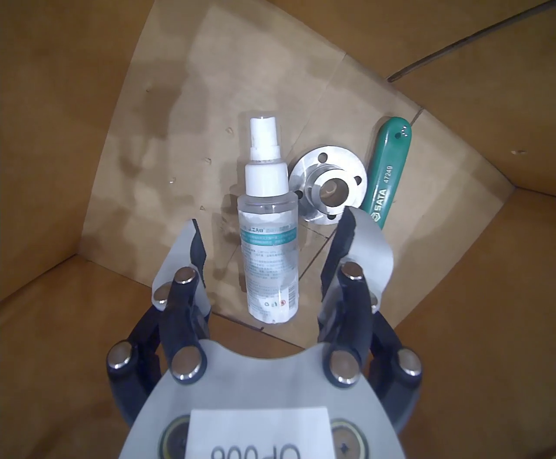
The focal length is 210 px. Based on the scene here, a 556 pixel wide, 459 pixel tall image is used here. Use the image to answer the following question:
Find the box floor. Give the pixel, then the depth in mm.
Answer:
(152,130), 138 mm

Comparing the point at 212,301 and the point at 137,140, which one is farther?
the point at 212,301

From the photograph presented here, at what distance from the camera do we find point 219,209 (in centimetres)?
15.7

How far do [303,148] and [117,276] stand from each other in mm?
177

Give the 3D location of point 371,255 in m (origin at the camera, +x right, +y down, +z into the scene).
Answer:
(0.043, 0.015, 0.089)

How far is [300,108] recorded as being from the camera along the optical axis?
0.135 meters

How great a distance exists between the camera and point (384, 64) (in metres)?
0.118

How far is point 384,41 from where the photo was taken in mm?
104

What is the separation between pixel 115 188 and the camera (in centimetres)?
15.1

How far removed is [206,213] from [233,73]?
9.5 centimetres

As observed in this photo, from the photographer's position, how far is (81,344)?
11.5 centimetres

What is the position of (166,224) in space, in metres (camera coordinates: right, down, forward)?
(-0.081, 0.003, 0.161)

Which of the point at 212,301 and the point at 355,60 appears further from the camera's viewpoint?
the point at 212,301

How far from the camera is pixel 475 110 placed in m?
0.110

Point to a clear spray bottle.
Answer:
[267,243]

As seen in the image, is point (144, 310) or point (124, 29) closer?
point (124, 29)

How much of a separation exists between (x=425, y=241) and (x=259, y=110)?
0.164 m

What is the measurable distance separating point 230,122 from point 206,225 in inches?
3.01

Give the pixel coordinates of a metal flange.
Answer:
(329, 189)

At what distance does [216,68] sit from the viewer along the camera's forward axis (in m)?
0.127
